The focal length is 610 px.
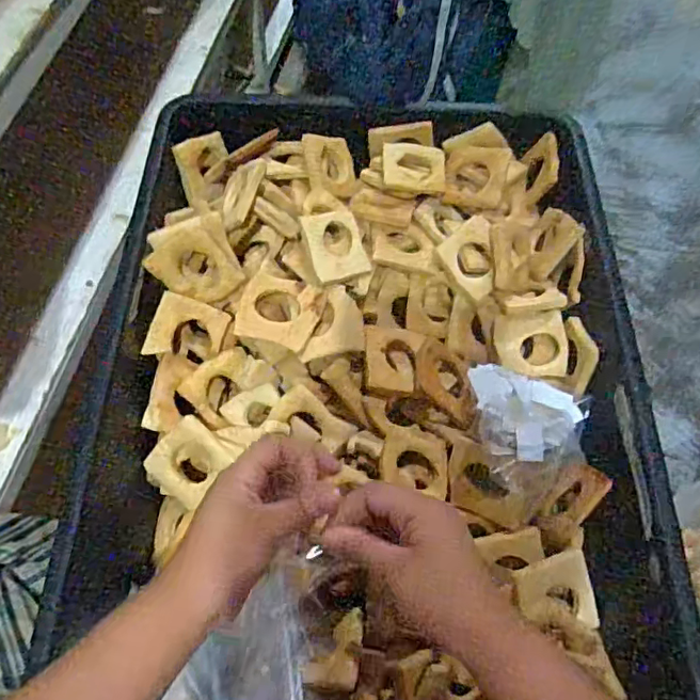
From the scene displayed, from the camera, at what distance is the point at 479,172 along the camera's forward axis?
0.55 meters

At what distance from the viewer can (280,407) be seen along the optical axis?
1.596 ft

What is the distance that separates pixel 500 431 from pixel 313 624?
192 millimetres

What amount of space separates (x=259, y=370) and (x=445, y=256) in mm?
183

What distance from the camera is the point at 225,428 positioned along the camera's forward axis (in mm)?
482

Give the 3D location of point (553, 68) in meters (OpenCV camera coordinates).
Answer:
(0.305, -0.422, 0.919)

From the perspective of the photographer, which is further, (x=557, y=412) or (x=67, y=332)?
(x=67, y=332)

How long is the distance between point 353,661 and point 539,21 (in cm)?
87.1

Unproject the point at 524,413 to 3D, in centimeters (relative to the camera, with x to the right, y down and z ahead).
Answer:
(12.8, 4.7, 45.0)

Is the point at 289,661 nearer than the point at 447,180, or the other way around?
the point at 289,661

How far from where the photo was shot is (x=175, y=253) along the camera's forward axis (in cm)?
48.0

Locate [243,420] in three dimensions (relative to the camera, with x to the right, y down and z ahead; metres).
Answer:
(-0.085, 0.057, 0.491)

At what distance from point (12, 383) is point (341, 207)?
15.17 inches

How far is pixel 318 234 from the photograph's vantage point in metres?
0.50

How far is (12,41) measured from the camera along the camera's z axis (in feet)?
1.65

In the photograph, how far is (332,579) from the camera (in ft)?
1.44

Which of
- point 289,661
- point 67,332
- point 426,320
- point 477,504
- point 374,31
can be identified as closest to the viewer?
point 289,661

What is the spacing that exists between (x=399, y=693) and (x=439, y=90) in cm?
82.7

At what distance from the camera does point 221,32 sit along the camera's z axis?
36.48 inches

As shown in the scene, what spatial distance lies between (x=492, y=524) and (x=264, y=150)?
38.2 cm

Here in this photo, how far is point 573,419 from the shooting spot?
457 mm

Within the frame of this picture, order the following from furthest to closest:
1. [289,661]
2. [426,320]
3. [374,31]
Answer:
[374,31]
[426,320]
[289,661]

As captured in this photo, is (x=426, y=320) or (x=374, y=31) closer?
(x=426, y=320)
